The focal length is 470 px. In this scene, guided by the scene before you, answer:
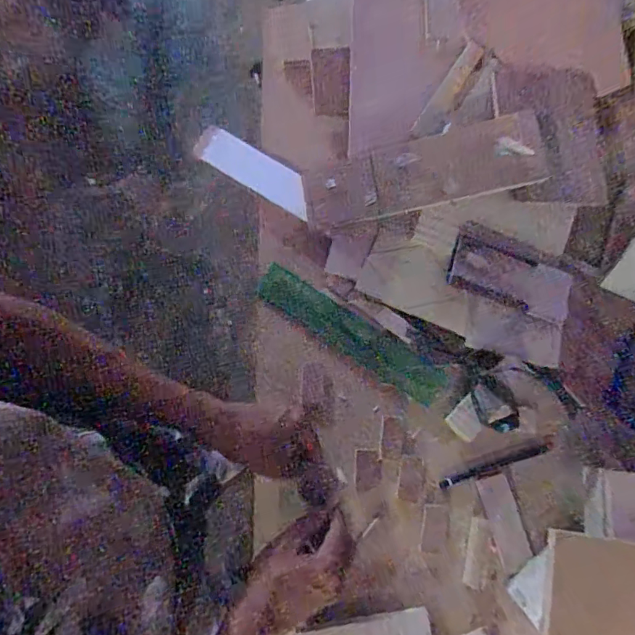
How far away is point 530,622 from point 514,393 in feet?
0.762

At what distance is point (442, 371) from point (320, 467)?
17.8 centimetres

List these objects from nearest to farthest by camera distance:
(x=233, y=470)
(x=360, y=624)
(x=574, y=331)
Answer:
1. (x=233, y=470)
2. (x=360, y=624)
3. (x=574, y=331)

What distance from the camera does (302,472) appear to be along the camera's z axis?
1.591ft

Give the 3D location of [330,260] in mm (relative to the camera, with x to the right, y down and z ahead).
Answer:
(16, -68, 561)

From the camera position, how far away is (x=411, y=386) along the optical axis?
21.59 inches

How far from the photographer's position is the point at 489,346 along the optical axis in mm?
540

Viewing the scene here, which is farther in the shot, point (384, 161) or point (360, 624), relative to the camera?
point (384, 161)

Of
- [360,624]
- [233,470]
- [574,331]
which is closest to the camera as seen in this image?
[233,470]

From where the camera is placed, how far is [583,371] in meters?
0.534

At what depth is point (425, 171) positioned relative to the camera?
1.764 feet

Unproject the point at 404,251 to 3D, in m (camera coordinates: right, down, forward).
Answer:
(0.101, -0.077, 0.552)

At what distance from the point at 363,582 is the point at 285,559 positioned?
0.392ft

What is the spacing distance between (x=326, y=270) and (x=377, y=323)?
88mm

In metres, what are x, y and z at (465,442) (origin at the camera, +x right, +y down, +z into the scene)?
(0.166, 0.141, 0.530)

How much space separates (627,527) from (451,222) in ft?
1.214

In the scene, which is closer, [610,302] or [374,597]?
[374,597]

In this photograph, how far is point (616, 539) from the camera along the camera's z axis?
0.489m

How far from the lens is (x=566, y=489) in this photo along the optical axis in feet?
1.678

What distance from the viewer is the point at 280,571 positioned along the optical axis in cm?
41.1

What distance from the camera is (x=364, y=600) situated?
0.489 meters

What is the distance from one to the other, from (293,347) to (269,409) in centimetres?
8.7

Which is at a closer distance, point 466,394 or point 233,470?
point 233,470
